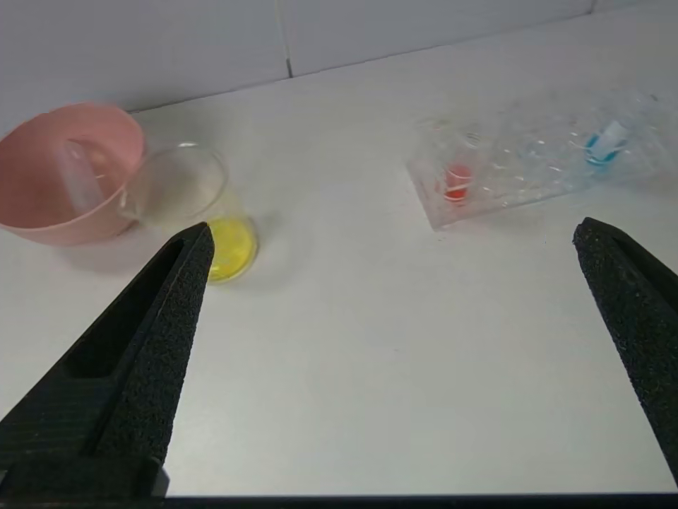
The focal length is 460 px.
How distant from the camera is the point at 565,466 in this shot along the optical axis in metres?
0.334

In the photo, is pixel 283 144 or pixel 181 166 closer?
pixel 181 166

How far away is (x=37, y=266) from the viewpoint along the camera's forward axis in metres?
0.469

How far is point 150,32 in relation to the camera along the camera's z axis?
0.474 metres

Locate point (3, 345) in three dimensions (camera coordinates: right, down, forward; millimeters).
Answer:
(-305, 83, 429)

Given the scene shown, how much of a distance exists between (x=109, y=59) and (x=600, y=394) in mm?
570

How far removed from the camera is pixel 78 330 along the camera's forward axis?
429 mm

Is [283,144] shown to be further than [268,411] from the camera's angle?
Yes

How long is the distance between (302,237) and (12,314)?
0.929 feet

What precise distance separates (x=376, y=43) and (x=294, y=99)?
120 mm

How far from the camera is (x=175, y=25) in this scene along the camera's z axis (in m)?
0.472

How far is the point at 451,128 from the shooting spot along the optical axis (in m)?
0.505

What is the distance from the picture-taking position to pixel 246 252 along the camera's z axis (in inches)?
17.22

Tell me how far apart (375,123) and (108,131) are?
281mm

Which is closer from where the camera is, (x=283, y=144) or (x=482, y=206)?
(x=482, y=206)

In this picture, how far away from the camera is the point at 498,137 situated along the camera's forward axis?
0.492m

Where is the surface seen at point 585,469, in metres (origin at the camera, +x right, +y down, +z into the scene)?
(0.186, 0.161, 0.332)
